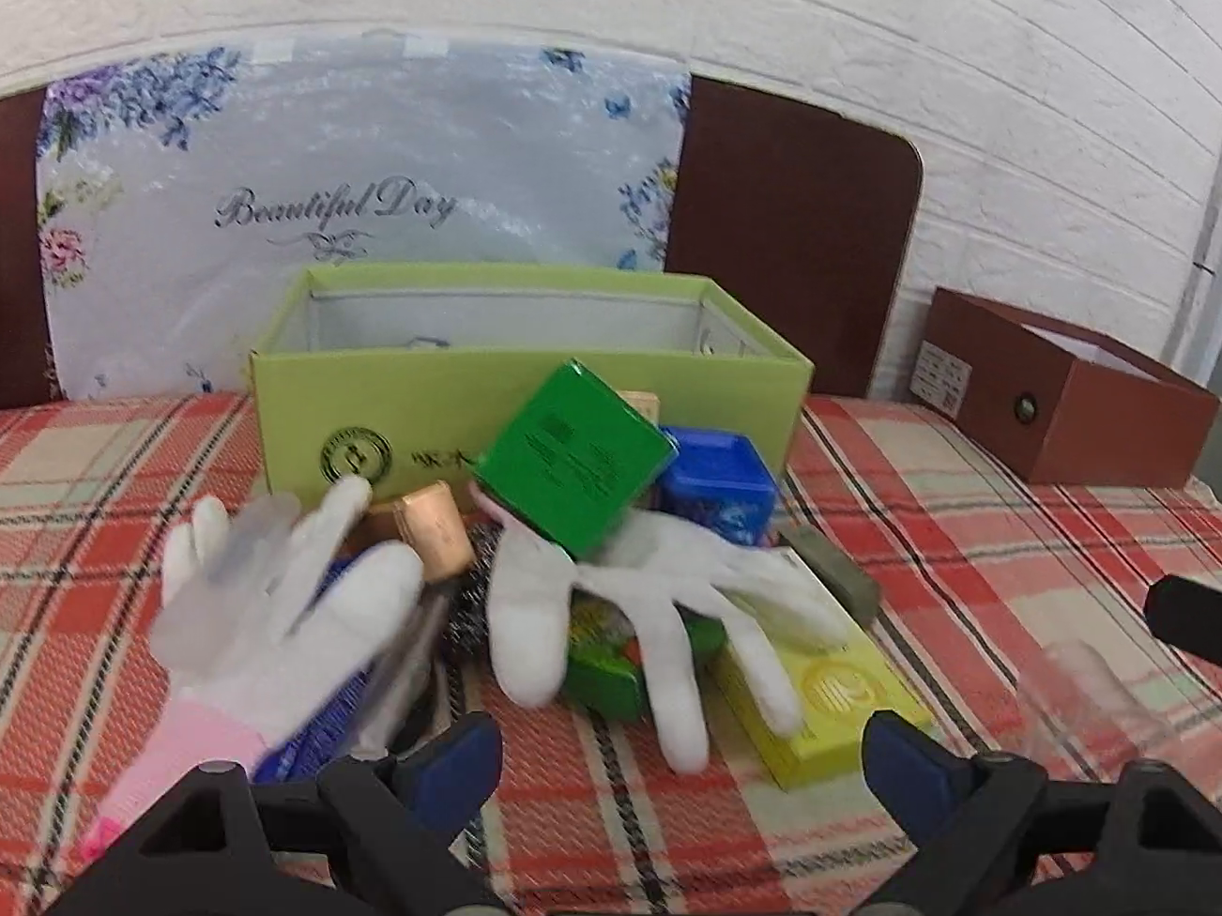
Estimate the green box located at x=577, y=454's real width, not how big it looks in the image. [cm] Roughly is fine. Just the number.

6

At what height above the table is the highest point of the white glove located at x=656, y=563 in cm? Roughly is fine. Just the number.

5

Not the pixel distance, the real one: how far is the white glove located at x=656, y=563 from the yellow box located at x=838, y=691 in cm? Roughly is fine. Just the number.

9

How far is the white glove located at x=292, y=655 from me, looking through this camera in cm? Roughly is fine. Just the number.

19

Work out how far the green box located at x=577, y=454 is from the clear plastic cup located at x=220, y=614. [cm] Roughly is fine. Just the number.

15

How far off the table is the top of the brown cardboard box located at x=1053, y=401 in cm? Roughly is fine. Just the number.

11

